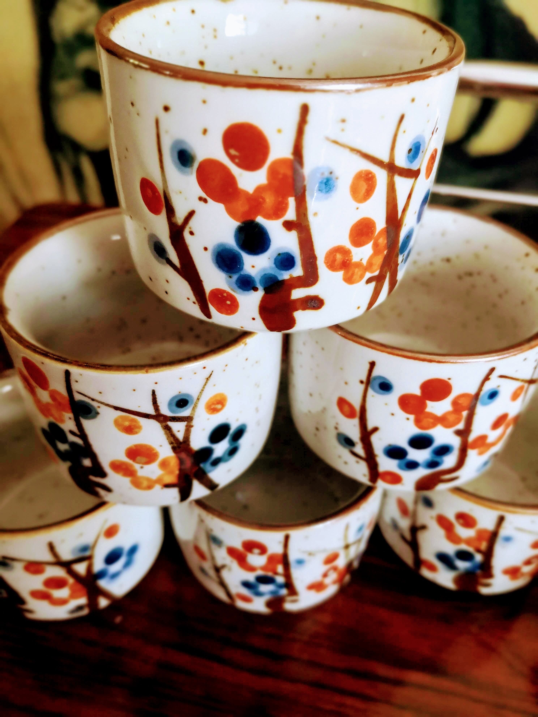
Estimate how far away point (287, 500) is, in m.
0.188
